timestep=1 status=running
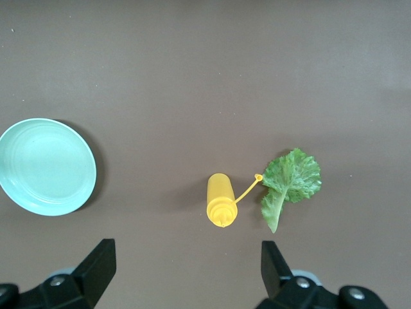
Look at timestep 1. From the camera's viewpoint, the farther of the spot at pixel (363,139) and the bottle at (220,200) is the spot at pixel (363,139).
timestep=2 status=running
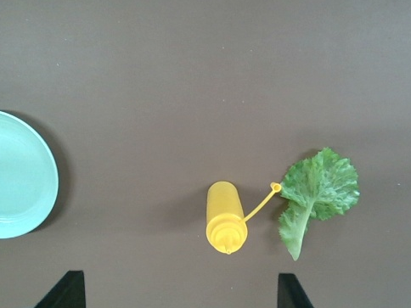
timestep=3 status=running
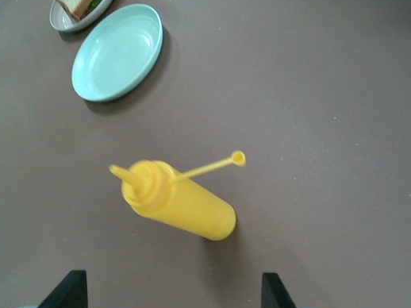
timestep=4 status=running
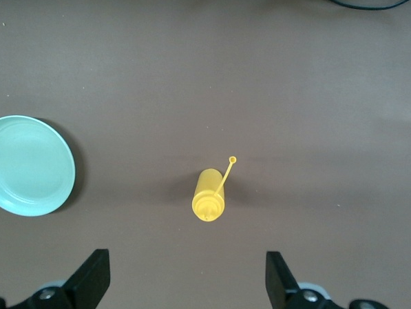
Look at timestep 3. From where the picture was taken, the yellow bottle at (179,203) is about 251 mm away.
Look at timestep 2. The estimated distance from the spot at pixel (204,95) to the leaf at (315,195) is 222 mm.
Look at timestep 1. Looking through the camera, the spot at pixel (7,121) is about 492 mm away.
